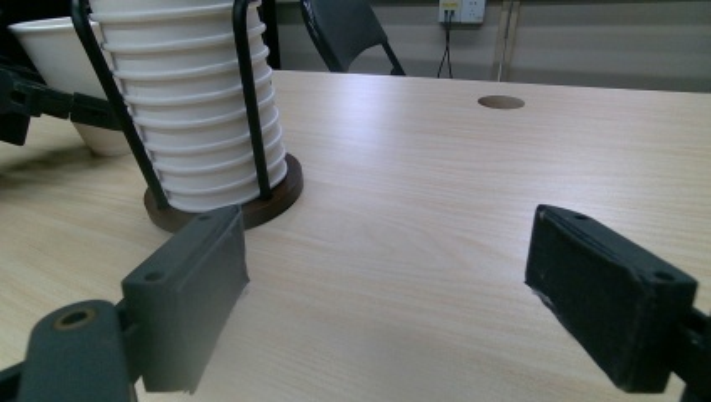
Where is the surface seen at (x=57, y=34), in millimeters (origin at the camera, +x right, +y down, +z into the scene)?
(-214, -120, 260)

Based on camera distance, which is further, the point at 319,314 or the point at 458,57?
the point at 458,57

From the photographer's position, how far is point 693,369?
0.06m

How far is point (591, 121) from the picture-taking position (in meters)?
0.34

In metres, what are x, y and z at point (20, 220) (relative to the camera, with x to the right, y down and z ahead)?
(-0.227, 0.014, 0.246)

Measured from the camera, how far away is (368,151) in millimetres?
310

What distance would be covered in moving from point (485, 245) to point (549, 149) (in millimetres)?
144

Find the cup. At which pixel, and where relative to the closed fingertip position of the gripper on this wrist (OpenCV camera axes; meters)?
(52, 51), offset (-0.231, -0.117, 0.154)

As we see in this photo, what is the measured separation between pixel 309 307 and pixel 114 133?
26.0 centimetres

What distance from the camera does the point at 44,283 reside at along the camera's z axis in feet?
0.63

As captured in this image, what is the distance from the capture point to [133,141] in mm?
202

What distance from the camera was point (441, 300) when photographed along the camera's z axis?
0.554 ft

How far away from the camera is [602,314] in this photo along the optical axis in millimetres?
74

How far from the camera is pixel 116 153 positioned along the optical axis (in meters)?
0.33

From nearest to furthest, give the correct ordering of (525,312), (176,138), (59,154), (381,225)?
1. (525,312)
2. (176,138)
3. (381,225)
4. (59,154)

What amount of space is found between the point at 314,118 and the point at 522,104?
224 millimetres

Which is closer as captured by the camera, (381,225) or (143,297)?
(143,297)

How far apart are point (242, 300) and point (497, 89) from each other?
396 mm
